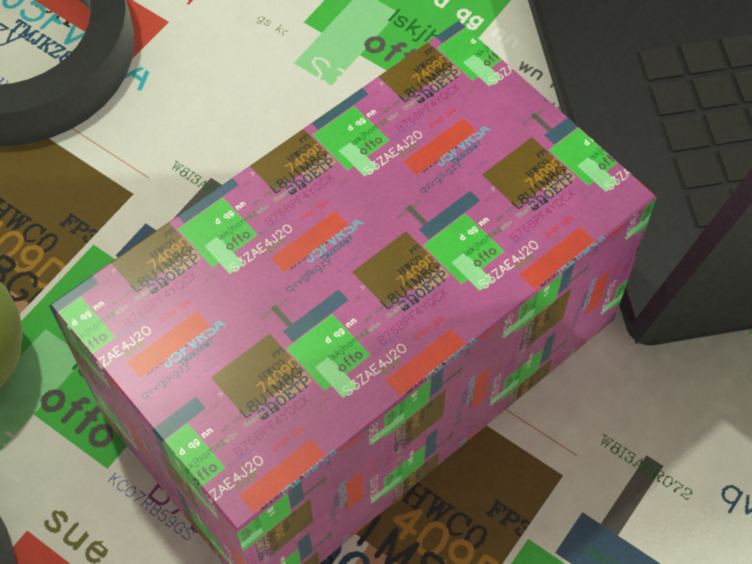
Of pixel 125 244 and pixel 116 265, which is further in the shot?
pixel 125 244

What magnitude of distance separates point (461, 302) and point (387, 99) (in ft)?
0.281

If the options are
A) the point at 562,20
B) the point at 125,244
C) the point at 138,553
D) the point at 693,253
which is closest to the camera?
the point at 693,253

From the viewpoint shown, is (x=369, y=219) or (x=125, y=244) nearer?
(x=369, y=219)

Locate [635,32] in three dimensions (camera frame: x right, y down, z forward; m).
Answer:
(0.117, -0.112, 0.595)

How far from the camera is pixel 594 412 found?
52.2cm

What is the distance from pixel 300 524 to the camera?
0.440m

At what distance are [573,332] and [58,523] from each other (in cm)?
20.9

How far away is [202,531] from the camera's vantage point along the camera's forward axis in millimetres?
483

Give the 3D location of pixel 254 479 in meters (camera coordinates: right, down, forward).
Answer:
(-0.037, 0.061, 0.408)

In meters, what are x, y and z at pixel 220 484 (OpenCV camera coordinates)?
(-0.048, 0.062, 0.407)

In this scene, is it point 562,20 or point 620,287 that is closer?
point 620,287

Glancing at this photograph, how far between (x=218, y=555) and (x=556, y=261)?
16.8 centimetres

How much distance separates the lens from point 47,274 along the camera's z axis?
1.810 ft

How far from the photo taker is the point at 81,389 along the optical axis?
0.527 meters

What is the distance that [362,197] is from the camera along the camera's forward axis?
45.5 centimetres

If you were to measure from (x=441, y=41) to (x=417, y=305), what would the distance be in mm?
109

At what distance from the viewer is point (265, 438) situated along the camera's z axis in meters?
0.414

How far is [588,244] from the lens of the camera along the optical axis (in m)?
0.446

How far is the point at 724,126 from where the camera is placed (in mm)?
570

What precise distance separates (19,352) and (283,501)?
15.6 cm

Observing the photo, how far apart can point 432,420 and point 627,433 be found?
98 millimetres

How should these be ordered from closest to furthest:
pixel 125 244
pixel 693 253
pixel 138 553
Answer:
pixel 693 253 < pixel 138 553 < pixel 125 244
